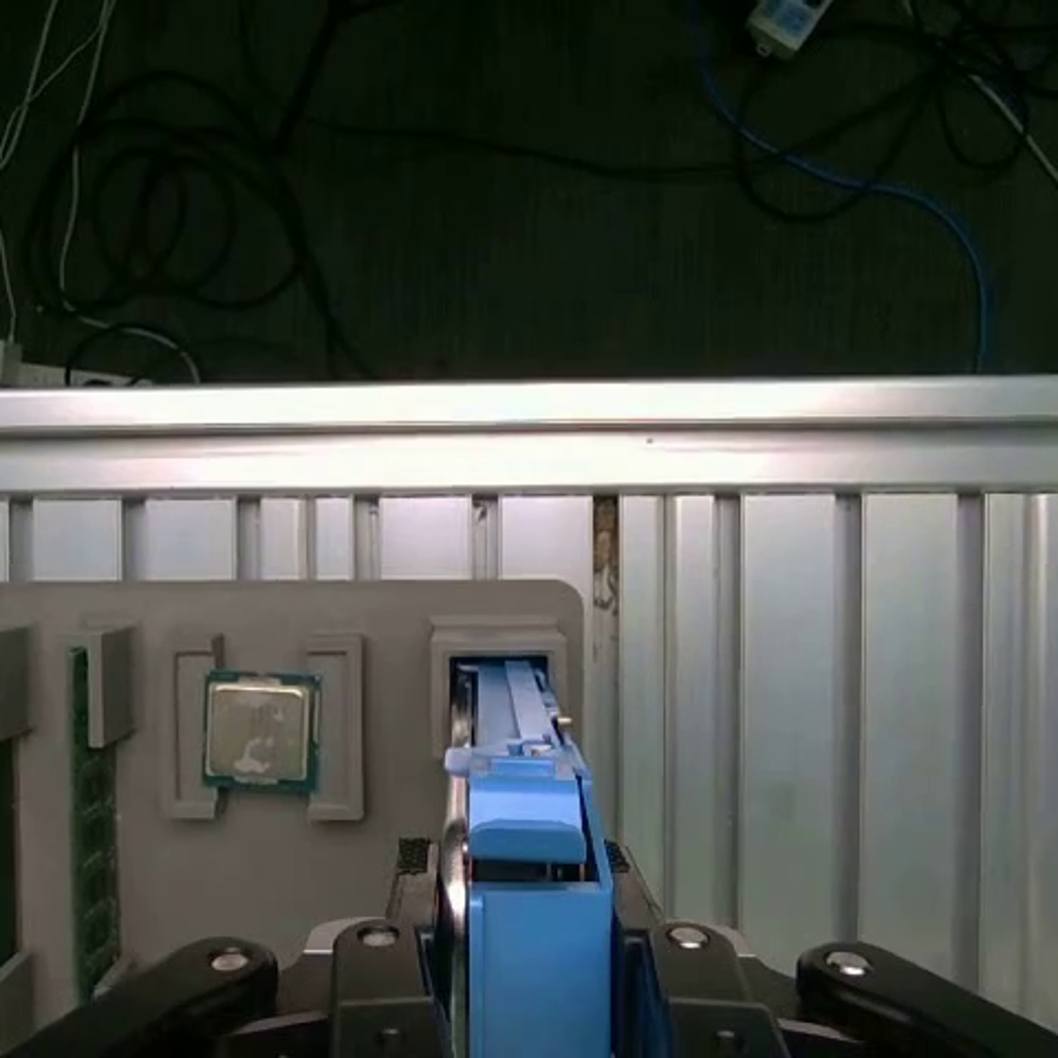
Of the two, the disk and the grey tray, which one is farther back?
the grey tray
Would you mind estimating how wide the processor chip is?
3.6 cm
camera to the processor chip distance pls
27.4 cm
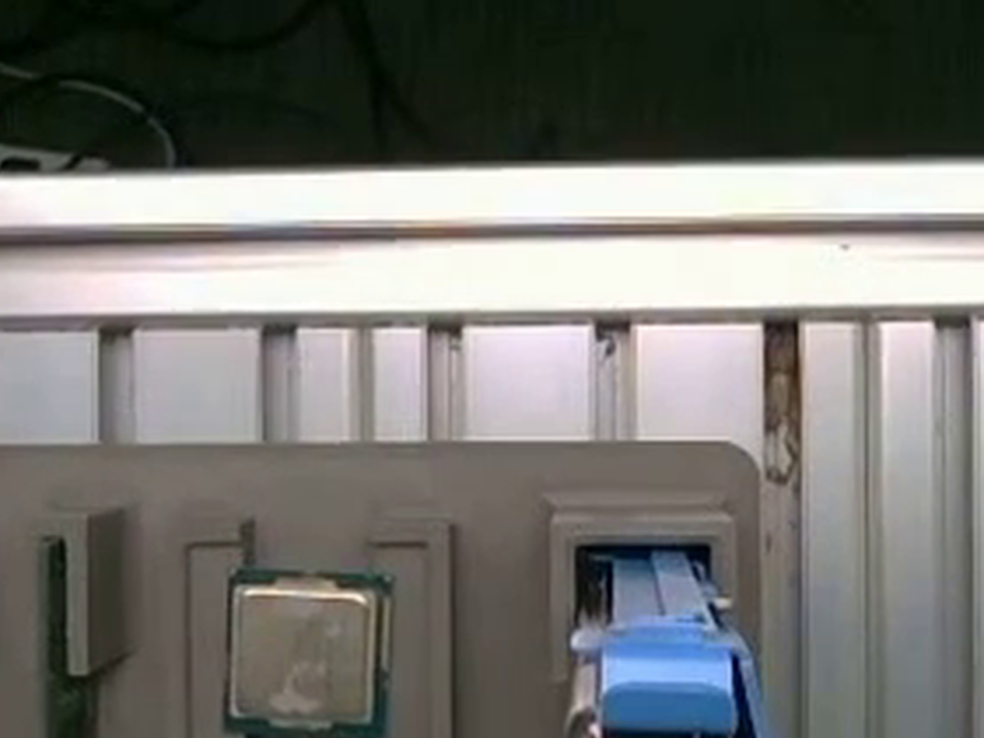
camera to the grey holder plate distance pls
32.2 cm
